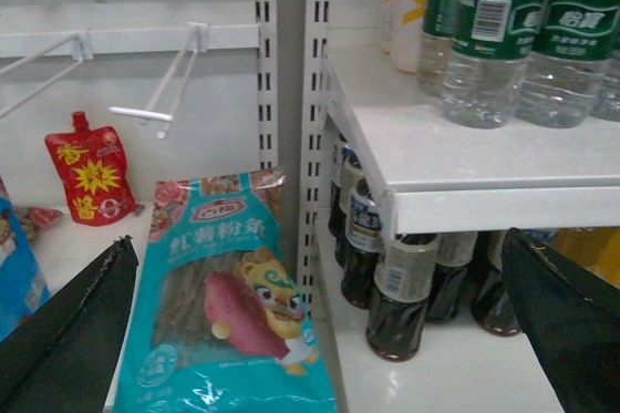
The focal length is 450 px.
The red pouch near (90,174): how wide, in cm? It's about 9.5cm across.
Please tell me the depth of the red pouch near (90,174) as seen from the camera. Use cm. 62.0cm or so.
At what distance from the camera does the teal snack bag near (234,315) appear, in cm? About 45.3cm.
